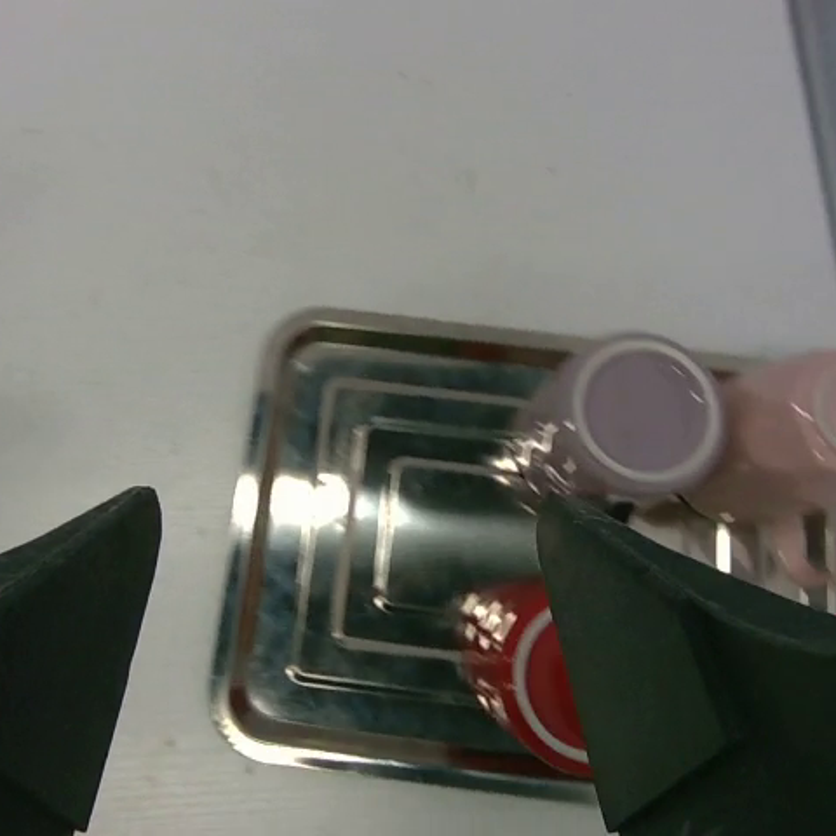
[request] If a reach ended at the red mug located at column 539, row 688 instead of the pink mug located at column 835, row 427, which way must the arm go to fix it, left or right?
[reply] right
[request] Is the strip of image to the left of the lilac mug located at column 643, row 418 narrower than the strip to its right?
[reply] no
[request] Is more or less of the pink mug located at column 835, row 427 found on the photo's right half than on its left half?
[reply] more
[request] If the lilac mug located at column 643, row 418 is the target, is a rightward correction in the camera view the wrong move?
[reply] no
